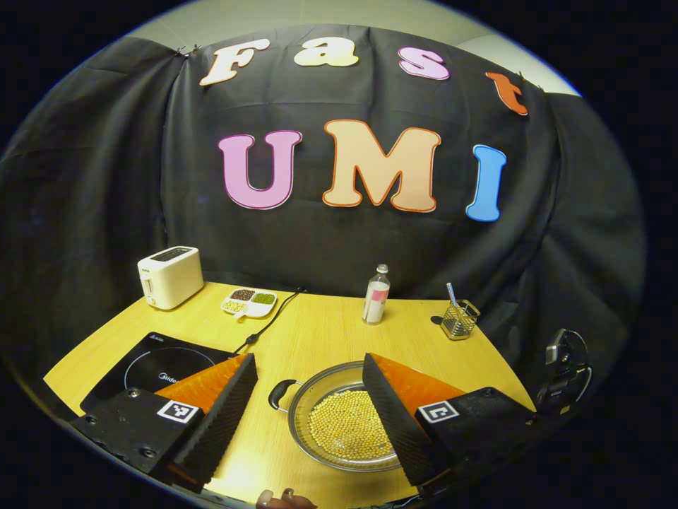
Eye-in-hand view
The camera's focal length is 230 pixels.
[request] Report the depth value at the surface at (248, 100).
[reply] approximately 54.6 centimeters
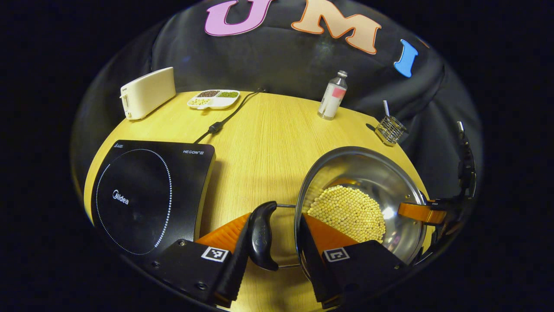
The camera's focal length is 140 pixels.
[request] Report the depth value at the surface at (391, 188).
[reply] approximately 18.8 centimeters
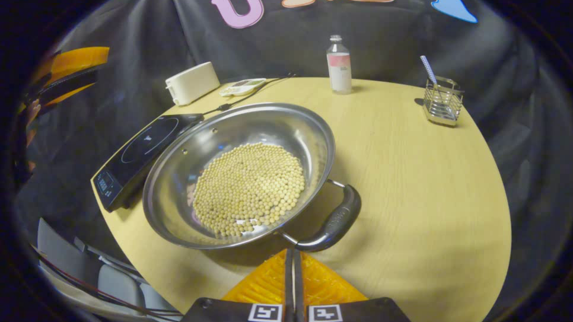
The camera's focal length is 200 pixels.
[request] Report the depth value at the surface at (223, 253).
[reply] approximately 20.5 centimeters
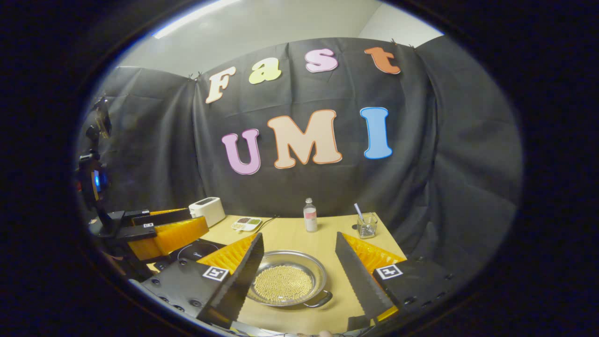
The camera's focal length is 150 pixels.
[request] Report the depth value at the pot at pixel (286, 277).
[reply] approximately 39.1 centimeters
